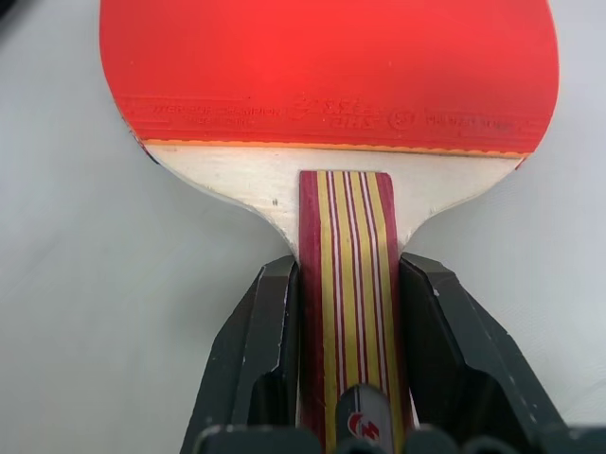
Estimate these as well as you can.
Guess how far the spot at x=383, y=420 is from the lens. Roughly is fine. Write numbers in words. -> seventy-three millimetres
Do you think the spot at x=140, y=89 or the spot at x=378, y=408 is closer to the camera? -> the spot at x=378, y=408
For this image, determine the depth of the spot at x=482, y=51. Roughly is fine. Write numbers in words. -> one hundred fourteen millimetres
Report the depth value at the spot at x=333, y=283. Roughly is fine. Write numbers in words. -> eighty-three millimetres
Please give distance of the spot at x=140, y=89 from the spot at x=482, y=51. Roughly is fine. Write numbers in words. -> one hundred one millimetres
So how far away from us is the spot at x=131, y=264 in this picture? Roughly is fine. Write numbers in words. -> one hundred seven millimetres
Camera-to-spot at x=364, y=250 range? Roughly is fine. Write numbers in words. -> eighty-seven millimetres
